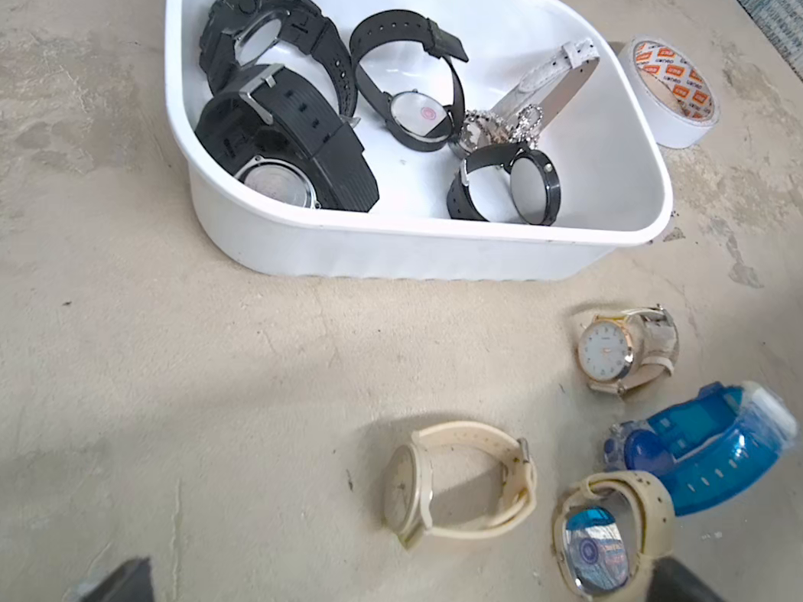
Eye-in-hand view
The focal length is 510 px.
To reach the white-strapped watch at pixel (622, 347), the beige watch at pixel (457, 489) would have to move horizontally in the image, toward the right.
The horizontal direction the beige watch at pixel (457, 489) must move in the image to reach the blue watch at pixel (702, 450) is right.
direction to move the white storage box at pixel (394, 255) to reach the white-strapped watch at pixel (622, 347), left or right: right
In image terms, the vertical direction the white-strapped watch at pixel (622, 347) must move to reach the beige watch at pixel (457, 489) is down.
